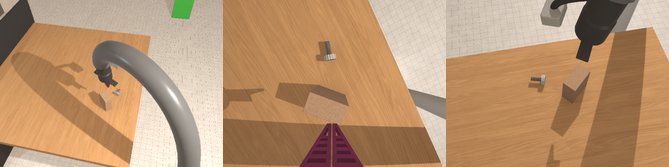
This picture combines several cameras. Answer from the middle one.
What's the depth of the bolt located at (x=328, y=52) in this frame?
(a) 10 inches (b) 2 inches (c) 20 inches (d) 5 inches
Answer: a
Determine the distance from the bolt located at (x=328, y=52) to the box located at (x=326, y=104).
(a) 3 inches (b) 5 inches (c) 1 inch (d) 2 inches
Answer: b
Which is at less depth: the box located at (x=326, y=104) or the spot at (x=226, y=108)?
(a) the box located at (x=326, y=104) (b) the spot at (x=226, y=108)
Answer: a
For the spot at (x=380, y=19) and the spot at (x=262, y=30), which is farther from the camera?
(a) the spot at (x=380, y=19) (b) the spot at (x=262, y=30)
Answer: a
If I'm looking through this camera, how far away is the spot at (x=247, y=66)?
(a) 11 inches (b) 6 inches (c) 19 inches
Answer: a
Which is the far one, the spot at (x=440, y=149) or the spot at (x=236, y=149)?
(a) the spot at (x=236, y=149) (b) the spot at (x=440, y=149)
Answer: b
